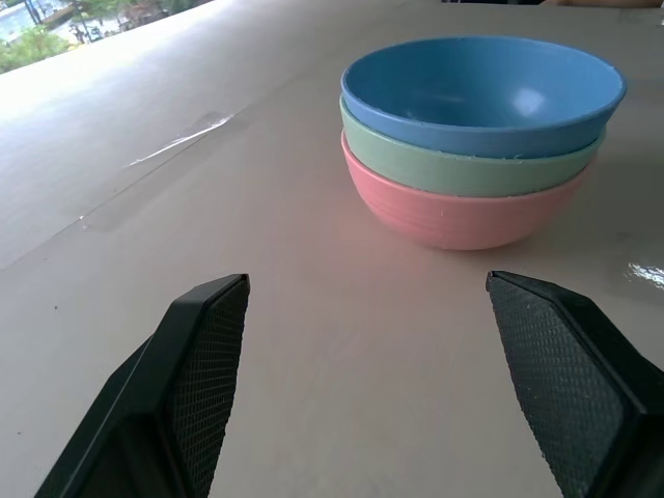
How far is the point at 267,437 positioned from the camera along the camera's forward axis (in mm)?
161

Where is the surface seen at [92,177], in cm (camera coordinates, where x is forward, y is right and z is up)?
(34.3, -20.4, 6.1)

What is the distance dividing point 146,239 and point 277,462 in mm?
178

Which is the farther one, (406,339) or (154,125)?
(154,125)

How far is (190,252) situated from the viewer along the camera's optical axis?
0.253 meters

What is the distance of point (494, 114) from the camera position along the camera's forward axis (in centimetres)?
26.5

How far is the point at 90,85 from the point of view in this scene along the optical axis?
21.17 inches

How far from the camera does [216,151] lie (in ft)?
1.171

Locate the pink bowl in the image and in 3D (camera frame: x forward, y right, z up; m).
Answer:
(458,213), at (0.188, 0.057, 0.017)

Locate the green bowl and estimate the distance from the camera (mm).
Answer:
(466,167), 171 mm

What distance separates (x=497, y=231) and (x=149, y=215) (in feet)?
0.758

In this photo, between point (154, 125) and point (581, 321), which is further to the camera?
point (154, 125)

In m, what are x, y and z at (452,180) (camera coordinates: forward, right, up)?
(0.177, 0.052, 0.030)

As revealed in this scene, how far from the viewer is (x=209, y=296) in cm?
8.2

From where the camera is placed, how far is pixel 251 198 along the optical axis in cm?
29.3

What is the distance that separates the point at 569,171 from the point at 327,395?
0.144 metres

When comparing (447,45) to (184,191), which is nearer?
(447,45)

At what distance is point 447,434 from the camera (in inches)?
6.19

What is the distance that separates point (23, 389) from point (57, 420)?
0.030 m
